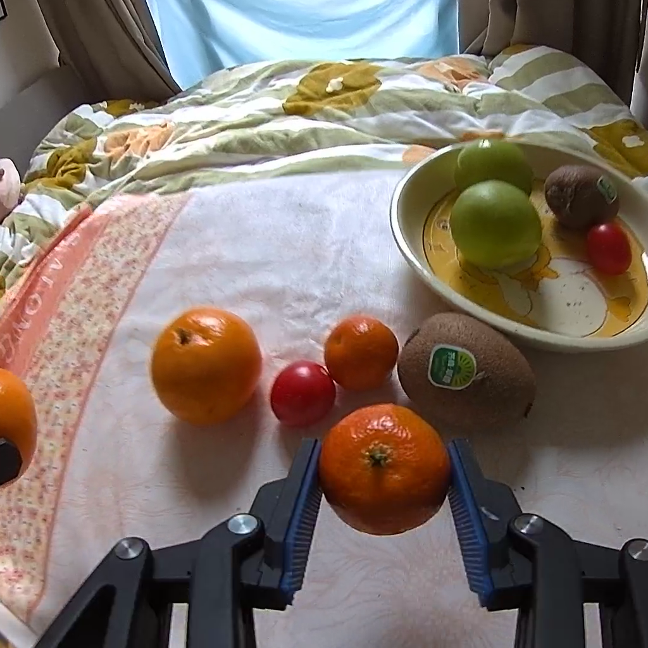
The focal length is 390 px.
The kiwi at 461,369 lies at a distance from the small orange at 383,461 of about 2.9 inches.
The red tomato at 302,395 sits 7.0 inches from the camera.
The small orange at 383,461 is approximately 1.4 inches in width.
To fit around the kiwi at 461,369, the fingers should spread 2.5 inches.
